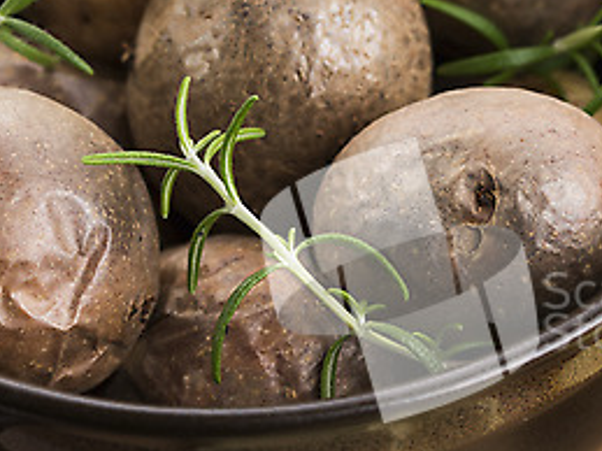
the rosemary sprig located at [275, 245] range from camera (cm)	33
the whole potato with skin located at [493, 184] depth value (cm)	34
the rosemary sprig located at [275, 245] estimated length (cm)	6
